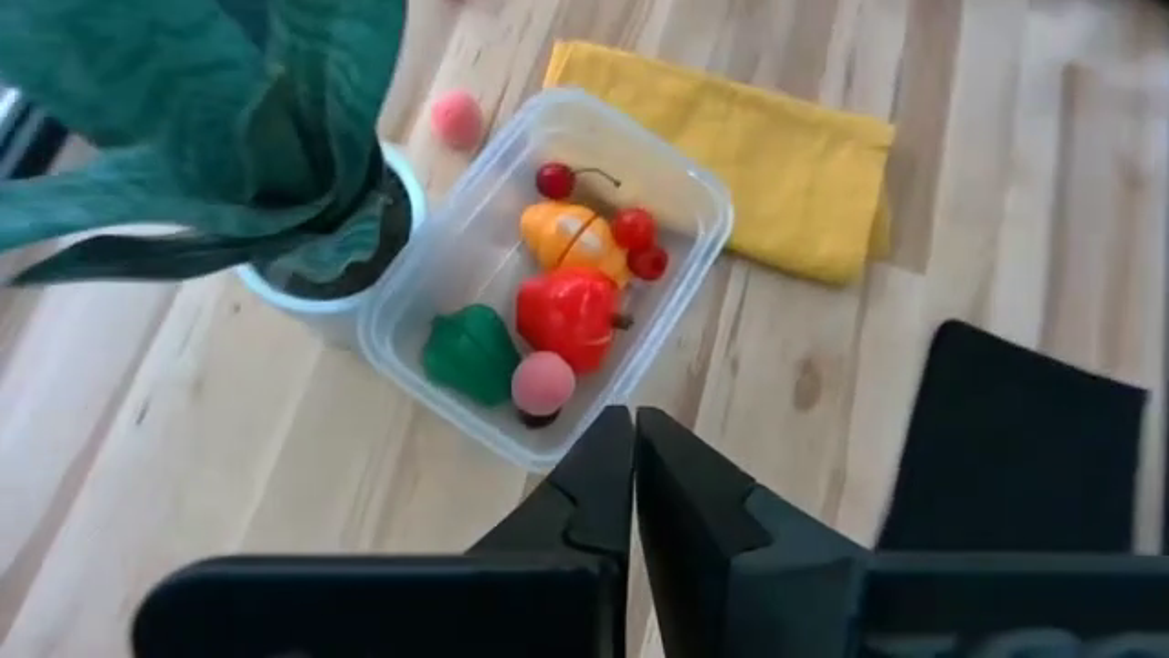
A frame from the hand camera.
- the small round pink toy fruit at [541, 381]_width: 0.031 m.
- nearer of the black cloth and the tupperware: The tupperware.
